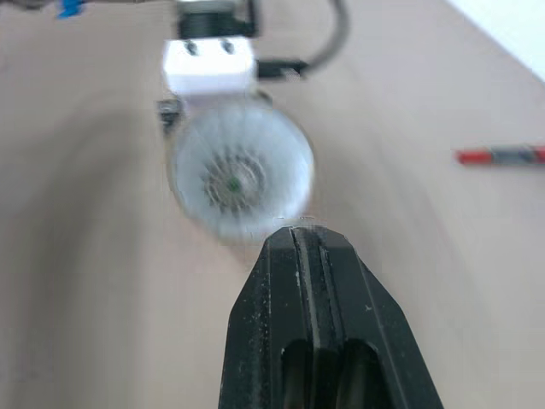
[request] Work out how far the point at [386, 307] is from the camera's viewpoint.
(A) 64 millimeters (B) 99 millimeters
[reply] A
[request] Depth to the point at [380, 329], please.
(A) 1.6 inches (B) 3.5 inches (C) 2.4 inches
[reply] C
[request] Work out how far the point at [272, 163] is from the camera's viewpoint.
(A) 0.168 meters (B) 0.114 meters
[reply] A
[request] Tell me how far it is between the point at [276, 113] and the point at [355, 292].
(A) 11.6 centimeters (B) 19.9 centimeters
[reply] A
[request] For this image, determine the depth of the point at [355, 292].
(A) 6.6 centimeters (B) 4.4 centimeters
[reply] A
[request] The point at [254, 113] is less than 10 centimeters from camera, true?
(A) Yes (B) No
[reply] B
